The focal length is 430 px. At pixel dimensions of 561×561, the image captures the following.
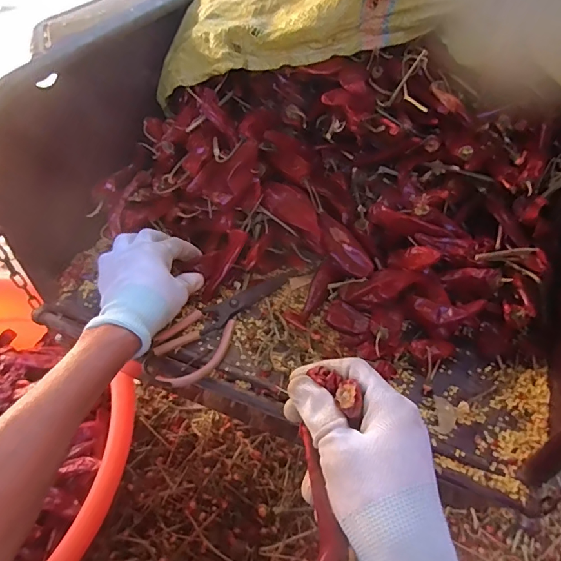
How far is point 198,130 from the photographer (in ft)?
1.722

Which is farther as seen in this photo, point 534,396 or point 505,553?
point 505,553

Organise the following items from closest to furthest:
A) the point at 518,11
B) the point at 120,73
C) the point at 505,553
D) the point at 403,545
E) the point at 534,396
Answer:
the point at 403,545, the point at 534,396, the point at 518,11, the point at 120,73, the point at 505,553

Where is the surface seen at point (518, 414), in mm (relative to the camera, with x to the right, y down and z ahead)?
(215, 122, 391)

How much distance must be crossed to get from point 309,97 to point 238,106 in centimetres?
9.2

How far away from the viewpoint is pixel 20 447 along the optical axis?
29.5 cm

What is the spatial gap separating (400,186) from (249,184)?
0.586ft

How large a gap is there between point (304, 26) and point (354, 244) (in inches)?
9.39

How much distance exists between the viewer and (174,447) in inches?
30.62

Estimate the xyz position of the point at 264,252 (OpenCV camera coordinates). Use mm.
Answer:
(-20, -34, 519)

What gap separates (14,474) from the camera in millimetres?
287

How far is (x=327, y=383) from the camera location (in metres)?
0.277

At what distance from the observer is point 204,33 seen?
0.496m

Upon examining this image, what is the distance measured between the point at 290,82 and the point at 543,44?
0.899 ft

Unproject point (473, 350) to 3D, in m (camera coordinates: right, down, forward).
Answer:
(0.197, 0.071, 0.439)

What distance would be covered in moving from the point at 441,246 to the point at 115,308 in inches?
13.25

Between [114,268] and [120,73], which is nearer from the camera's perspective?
[114,268]

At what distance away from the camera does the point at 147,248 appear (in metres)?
0.416

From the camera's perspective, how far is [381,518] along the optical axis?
0.723 feet

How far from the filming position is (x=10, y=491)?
283 mm

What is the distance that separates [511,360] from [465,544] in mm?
459

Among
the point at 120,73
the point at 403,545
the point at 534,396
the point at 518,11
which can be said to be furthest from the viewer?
the point at 120,73
